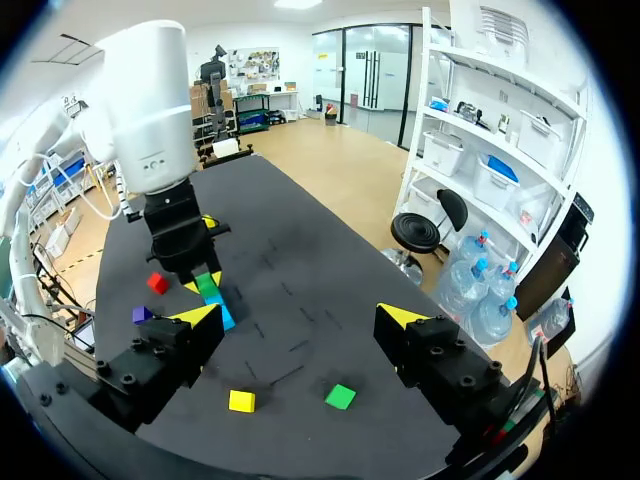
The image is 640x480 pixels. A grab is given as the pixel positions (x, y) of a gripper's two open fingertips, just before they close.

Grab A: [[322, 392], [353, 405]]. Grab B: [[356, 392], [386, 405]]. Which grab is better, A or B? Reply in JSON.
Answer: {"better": "A", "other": "finger_hits_object"}

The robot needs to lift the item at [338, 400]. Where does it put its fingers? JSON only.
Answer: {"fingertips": [[323, 389], [355, 404]]}

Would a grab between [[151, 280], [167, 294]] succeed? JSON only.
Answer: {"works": true}

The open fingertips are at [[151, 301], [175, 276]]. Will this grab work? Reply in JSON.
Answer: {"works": true}

